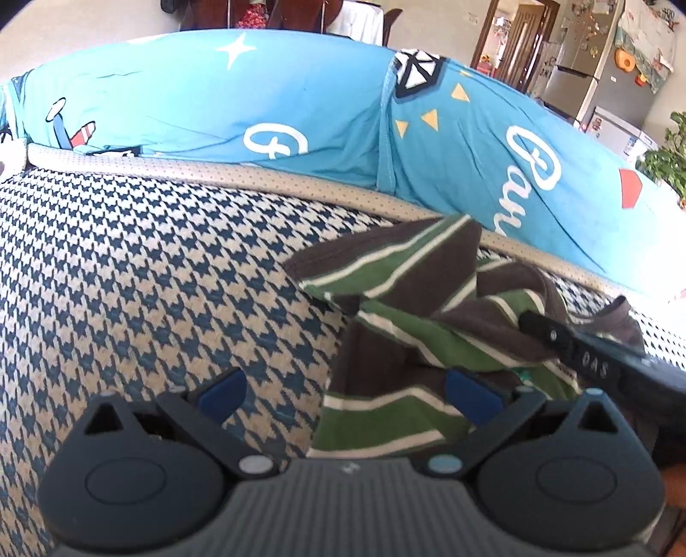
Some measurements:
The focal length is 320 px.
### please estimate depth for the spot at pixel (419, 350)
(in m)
0.194 m.

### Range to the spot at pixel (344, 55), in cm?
27.2 cm.

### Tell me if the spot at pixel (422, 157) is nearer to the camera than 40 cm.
Yes.

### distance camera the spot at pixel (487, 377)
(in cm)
20.5 cm.

